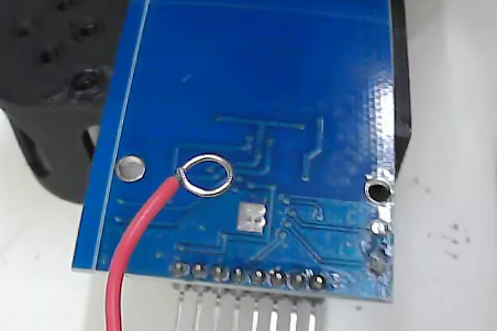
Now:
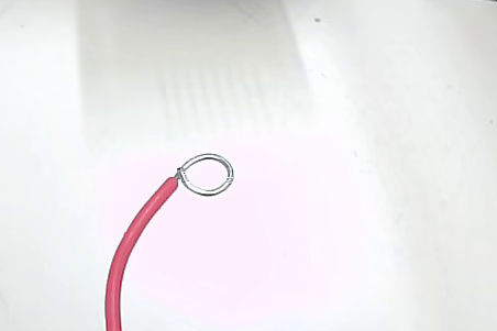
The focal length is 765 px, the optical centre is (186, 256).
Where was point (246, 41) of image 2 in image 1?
[270, 323]
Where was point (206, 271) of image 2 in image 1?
out of view
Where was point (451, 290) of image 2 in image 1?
out of view
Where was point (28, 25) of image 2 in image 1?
[44, 255]
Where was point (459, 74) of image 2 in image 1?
out of view
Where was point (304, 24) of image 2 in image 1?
[343, 306]
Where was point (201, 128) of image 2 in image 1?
out of view
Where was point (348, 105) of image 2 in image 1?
out of view
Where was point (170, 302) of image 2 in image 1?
out of view
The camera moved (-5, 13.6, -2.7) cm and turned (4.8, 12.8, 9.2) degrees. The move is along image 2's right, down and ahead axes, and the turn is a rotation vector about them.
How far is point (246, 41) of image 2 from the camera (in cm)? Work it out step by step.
In image 1: (270, 323)
Lens distortion: too large to triangulate
Depth by eye ≈ 30.1 cm
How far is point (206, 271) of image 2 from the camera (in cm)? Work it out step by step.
In image 1: out of view, so can't triangulate
Depth by eye ≈ 25.6 cm
